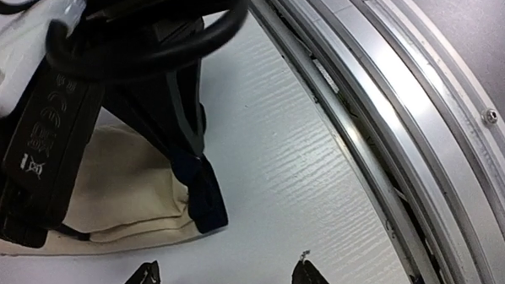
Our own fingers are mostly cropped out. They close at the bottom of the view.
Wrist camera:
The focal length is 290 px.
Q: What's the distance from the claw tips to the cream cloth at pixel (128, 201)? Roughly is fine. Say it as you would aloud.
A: nine centimetres
